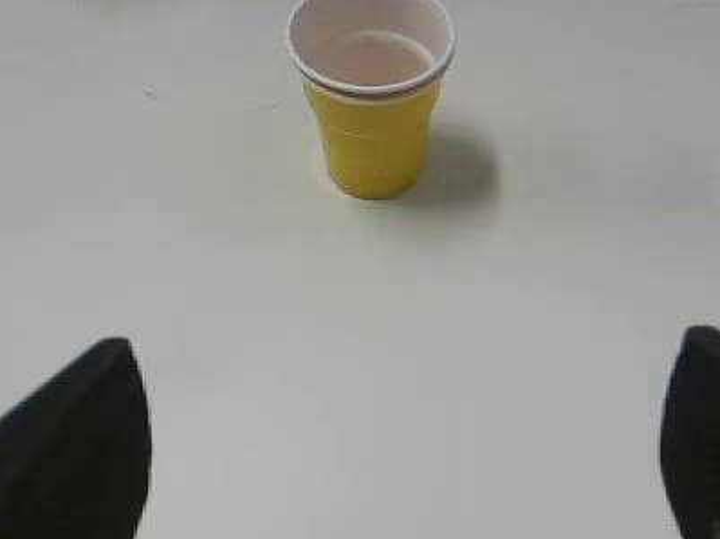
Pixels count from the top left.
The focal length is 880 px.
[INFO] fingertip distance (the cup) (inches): 11.8
